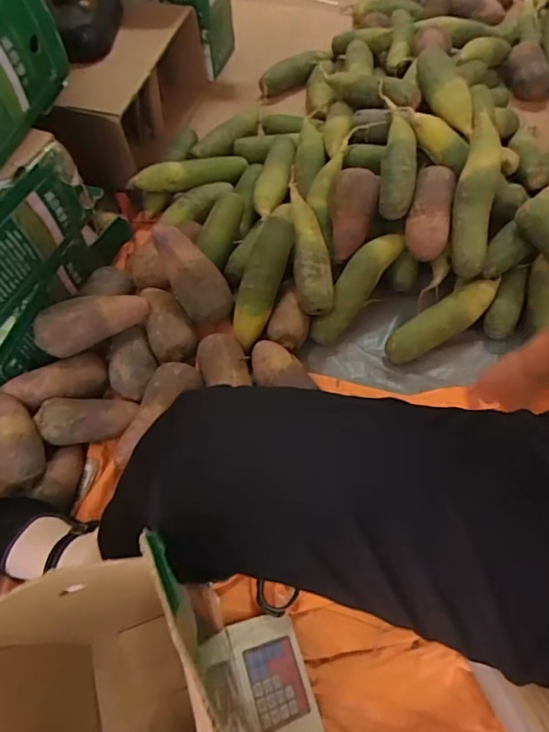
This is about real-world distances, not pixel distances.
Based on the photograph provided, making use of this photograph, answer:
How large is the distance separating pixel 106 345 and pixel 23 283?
14.5 centimetres

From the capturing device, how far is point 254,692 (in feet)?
1.666

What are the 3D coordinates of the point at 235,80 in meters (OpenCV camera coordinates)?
(-0.099, -0.719, 1.228)

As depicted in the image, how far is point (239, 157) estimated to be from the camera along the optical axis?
948mm

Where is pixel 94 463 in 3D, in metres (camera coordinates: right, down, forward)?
(-0.258, 0.139, 0.700)

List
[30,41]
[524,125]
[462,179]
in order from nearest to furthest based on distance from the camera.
1. [30,41]
2. [462,179]
3. [524,125]

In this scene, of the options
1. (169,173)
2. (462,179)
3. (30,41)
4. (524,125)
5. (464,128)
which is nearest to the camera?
(30,41)

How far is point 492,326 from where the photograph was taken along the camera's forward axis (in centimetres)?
75.5

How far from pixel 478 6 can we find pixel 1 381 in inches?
52.85

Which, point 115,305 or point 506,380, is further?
point 115,305

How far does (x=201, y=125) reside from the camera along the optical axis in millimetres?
1101

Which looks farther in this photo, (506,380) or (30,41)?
(30,41)

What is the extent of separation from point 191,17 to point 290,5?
16.95 inches

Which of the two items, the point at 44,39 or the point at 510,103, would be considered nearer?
the point at 44,39

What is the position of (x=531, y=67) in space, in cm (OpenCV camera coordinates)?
(54.7, -63.4, 103.6)

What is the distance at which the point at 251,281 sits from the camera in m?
0.716

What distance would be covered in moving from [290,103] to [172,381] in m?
0.765

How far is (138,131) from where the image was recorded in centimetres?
101.4

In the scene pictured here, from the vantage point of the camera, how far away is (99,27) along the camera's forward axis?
0.892 meters

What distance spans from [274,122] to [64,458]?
76.5 centimetres

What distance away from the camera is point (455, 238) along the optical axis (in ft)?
2.411

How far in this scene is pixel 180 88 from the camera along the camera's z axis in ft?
3.473

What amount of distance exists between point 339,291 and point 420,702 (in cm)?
53.8
